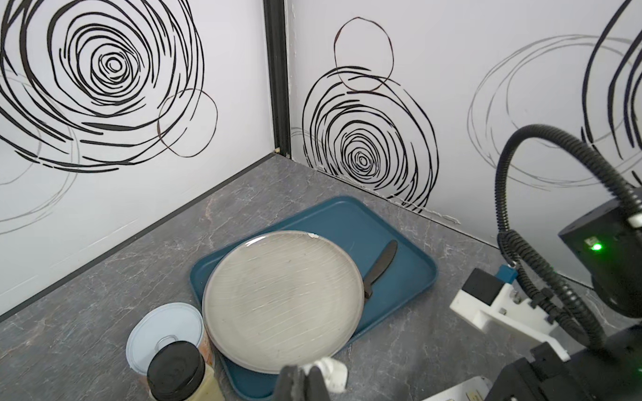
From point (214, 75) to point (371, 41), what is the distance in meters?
0.29

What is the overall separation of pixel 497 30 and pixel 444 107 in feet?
0.38

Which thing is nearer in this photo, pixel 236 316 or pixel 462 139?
pixel 236 316

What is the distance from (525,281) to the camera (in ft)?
0.94

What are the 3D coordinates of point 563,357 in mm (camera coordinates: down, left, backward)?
(100, -165, -227)

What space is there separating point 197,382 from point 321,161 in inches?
21.33

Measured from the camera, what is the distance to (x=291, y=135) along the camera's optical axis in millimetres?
755

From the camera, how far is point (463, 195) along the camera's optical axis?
1.844 ft

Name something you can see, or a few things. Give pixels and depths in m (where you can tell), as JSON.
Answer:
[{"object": "spice jar", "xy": [190, 396], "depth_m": 0.248}, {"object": "white-lidded can", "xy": [162, 334]}, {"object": "blue tray", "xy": [395, 265], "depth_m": 0.465}]

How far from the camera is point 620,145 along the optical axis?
16.11 inches

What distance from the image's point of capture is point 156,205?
0.56m

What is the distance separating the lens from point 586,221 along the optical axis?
0.23 meters

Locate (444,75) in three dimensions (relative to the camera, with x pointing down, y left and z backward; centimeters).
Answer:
(-17.9, -18.8, -49.4)

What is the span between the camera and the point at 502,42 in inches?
17.02

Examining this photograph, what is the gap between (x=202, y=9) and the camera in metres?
0.51

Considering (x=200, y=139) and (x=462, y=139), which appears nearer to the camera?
(x=462, y=139)

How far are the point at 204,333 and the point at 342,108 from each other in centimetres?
46.3

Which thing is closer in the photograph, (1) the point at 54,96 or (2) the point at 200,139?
(1) the point at 54,96
